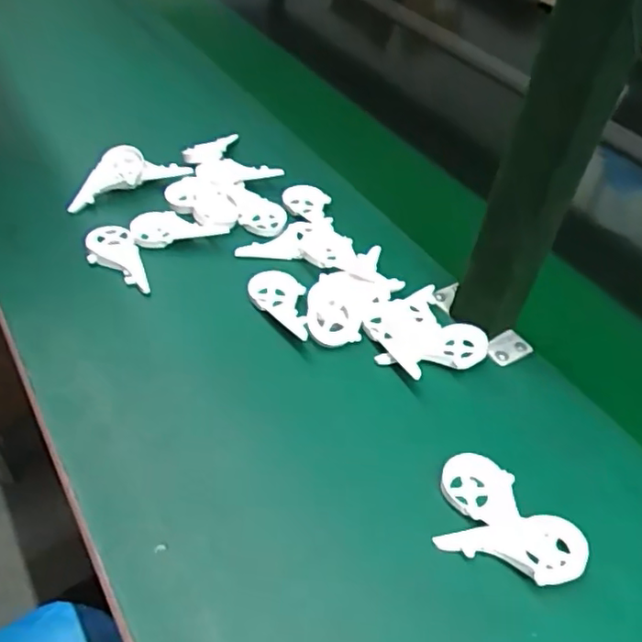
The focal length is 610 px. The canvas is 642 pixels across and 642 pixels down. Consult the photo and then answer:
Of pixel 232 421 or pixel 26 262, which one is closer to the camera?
pixel 232 421

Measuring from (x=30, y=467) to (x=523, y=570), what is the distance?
3.321 ft

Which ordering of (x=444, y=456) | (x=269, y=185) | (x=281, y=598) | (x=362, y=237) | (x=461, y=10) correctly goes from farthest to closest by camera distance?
(x=461, y=10) → (x=269, y=185) → (x=362, y=237) → (x=444, y=456) → (x=281, y=598)

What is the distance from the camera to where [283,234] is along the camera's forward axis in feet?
1.981

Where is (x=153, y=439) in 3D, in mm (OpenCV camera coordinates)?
(-123, 87, 447)

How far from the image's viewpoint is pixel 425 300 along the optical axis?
56.9cm

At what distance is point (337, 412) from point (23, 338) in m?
0.265

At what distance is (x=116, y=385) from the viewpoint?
475mm

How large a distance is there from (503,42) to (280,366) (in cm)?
132.4

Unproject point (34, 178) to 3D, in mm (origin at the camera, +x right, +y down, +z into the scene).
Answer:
(-317, -158, 673)

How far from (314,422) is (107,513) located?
16.1cm

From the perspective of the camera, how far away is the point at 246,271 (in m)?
0.578

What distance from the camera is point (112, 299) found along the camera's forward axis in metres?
0.541

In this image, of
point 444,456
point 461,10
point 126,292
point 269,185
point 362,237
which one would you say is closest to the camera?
point 444,456

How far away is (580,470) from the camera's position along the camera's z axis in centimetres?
44.6

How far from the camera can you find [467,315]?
54.0 cm

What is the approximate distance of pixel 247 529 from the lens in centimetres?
41.1

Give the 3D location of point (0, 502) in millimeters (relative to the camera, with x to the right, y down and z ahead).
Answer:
(-590, 334, 1121)

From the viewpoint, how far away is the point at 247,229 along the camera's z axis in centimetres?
61.1

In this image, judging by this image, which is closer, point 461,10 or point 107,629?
point 107,629

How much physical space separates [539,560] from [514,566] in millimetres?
17

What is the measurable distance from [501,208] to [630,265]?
3.417 ft

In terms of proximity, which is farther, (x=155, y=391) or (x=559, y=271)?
(x=559, y=271)
